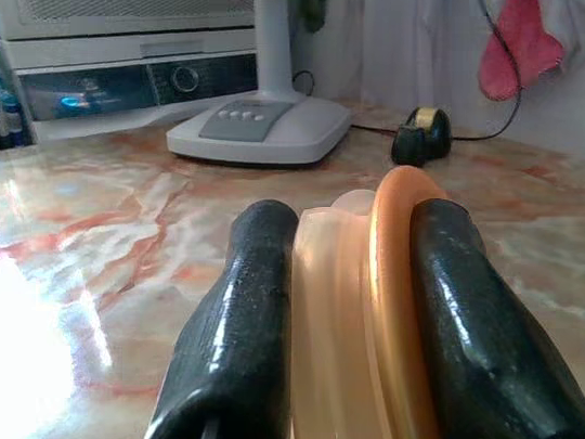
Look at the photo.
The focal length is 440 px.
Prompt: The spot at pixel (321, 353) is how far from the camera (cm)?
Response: Seen from the camera, the spot at pixel (321, 353) lies at a depth of 7.7 cm.

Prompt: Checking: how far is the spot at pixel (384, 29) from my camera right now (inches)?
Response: Seen from the camera, the spot at pixel (384, 29) lies at a depth of 31.0 in.

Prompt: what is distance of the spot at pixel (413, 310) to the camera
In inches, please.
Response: The distance from the camera to the spot at pixel (413, 310) is 2.8 in.

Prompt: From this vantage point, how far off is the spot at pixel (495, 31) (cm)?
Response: Looking through the camera, the spot at pixel (495, 31) is about 65.1 cm away.

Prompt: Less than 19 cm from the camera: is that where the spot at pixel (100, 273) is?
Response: no

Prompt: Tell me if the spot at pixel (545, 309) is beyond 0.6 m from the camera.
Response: no

